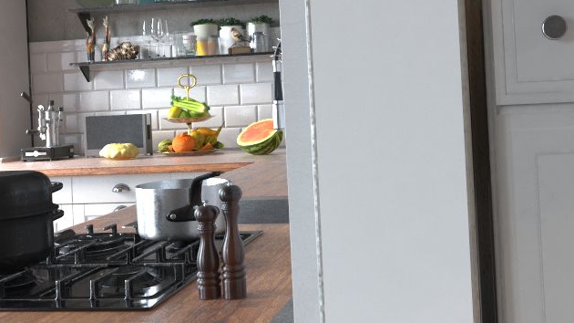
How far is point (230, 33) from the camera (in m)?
4.365
